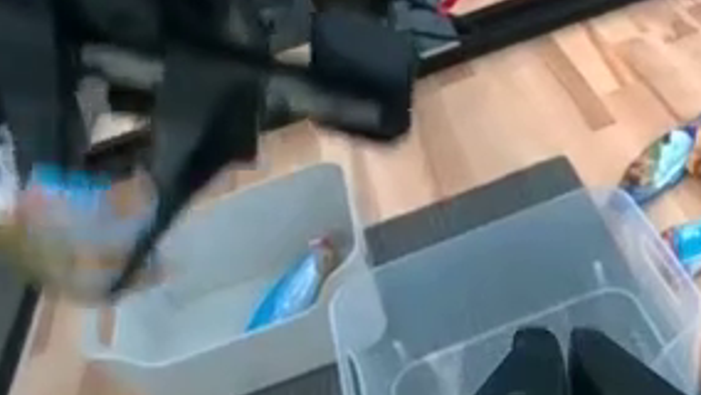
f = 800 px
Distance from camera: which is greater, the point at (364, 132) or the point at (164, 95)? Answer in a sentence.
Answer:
Looking at the point at (364, 132) and the point at (164, 95), the one further back is the point at (364, 132).
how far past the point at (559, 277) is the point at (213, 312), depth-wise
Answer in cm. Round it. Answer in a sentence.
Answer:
The front-to-back separation from the point at (559, 277) back to the point at (213, 312) is 14 centimetres.
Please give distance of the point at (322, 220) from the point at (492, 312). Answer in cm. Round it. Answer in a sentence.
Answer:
Measured point to point, the point at (322, 220) and the point at (492, 312) are 18 centimetres apart.
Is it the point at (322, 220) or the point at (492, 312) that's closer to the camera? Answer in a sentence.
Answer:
Of the point at (322, 220) and the point at (492, 312), nearest the camera position is the point at (492, 312).
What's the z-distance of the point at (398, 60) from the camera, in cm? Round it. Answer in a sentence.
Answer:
Judging by eye, the point at (398, 60) is 28 centimetres from the camera.
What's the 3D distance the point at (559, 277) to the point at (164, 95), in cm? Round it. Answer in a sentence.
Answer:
The distance separating the point at (559, 277) and the point at (164, 95) is roughly 34 centimetres.
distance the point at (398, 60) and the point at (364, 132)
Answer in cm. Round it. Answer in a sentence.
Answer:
From the point at (398, 60) to the point at (364, 132) it is 4 centimetres.
